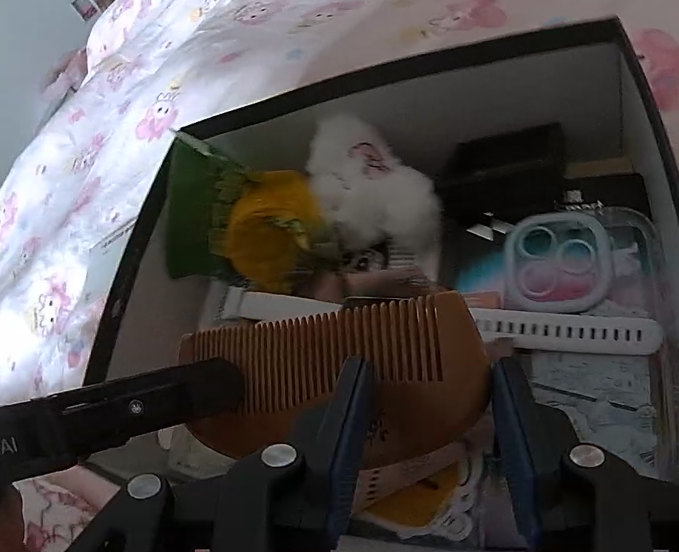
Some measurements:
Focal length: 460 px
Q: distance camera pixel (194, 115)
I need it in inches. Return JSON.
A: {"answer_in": 19.2}
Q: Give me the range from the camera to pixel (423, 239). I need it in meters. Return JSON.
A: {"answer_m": 0.233}
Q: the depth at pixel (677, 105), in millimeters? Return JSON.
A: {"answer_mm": 225}
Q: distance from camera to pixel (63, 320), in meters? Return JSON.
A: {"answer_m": 0.482}
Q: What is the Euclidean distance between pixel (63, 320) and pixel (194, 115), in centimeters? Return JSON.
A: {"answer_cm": 28.8}
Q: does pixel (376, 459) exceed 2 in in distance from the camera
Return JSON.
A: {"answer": true}
